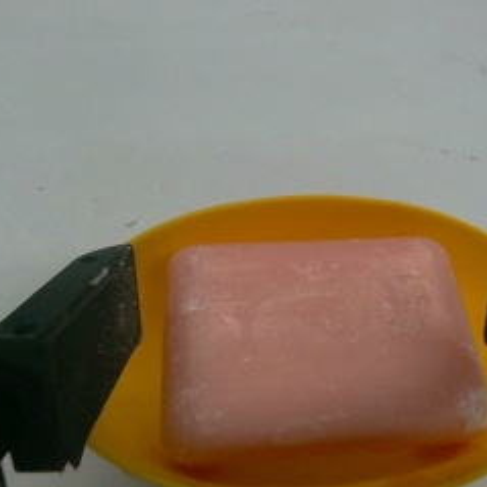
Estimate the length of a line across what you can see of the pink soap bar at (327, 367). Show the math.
True size ≈ 4.9 cm
Edges: (322, 242), (330, 442)
Size in pixels = √((330 - 322)² + (442 - 242)²) = 200 px
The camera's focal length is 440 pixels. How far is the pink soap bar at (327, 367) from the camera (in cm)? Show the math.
Depth = focal length × true size / size in pixels = 440 × 4.9 / 200 = 10.8 cm
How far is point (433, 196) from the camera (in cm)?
19.8
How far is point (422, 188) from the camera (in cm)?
20.0
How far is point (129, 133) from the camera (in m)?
0.208
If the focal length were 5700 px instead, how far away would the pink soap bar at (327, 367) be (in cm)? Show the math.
Depth = focal length × true size / size in pixels = 5700 × 4.9 / 200 = 139.7 cm
